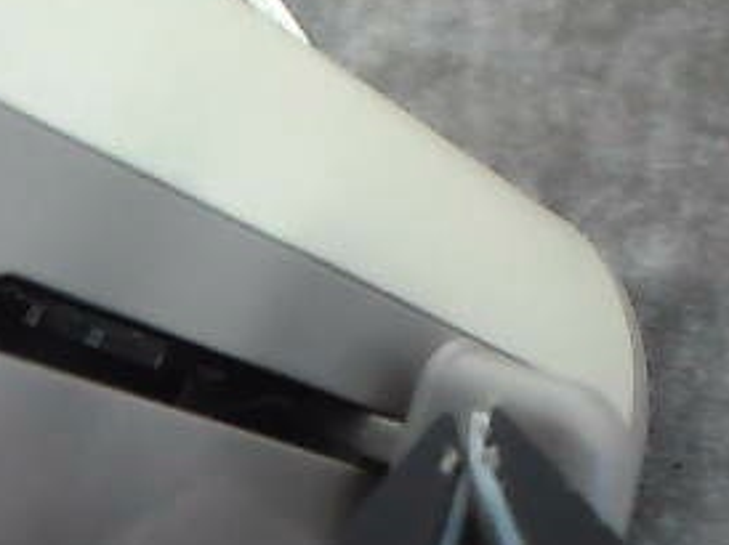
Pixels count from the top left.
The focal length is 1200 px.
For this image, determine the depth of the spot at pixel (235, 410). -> Roughly 14.7 cm
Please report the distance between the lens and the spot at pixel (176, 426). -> Roughly 13.2 cm
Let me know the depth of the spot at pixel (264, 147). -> Roughly 14.3 cm
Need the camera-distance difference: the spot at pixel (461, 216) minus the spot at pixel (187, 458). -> Roughly 3.9 cm
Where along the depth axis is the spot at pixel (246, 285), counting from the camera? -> Roughly 13.8 cm
